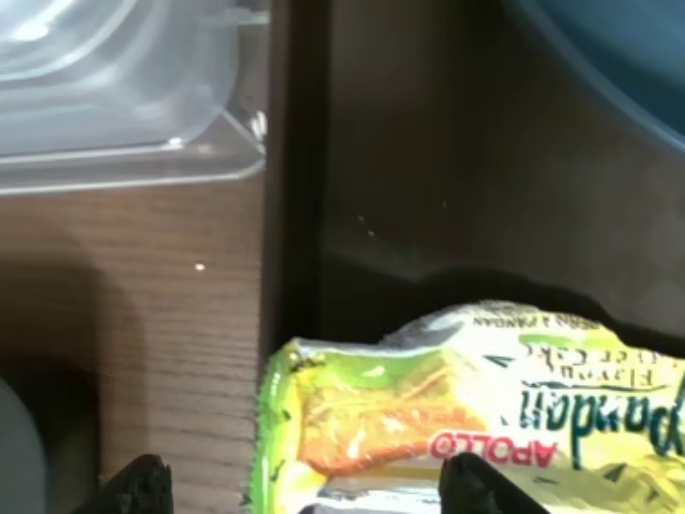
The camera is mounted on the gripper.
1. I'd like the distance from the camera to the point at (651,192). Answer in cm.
16.2 cm
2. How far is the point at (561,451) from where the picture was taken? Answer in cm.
15.4 cm
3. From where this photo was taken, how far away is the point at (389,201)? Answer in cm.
16.5 cm
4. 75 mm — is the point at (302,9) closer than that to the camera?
no
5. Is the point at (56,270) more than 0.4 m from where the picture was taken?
no
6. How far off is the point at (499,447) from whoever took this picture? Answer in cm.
15.3 cm
